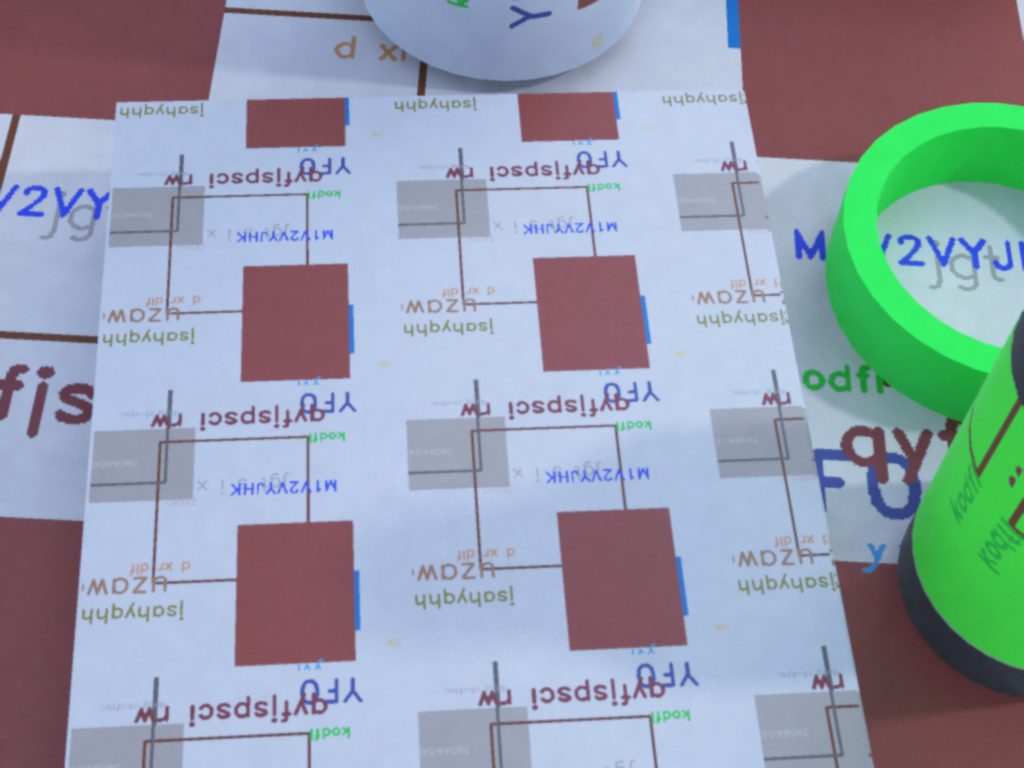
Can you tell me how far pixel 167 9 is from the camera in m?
0.504

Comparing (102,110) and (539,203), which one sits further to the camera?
(102,110)

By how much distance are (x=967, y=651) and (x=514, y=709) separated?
4.44 inches

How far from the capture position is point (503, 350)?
403 mm

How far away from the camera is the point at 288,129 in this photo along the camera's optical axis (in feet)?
1.436

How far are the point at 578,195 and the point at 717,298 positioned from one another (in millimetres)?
47

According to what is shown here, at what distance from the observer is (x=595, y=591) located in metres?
0.369

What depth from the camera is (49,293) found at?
446 mm

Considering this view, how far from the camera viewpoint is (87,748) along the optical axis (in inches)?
13.58

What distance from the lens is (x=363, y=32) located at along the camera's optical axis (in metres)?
0.503

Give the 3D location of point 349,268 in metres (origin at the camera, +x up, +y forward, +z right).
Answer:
(0.029, 0.414, -0.041)

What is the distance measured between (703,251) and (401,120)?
3.49 inches

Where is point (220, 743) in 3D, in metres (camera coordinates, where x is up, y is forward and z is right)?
(-0.076, 0.347, -0.061)

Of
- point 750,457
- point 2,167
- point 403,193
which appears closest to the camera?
point 750,457

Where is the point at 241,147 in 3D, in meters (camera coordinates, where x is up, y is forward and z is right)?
(0.062, 0.434, -0.071)

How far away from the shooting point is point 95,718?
0.349m

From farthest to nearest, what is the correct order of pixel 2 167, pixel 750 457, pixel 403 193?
pixel 2 167 → pixel 403 193 → pixel 750 457

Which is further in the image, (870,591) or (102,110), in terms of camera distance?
(102,110)

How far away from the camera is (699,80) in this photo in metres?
0.498

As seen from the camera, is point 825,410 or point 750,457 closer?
point 750,457

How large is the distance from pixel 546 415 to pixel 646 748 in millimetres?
85

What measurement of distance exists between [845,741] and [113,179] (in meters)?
0.229

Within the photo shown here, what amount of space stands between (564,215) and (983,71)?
0.162 m
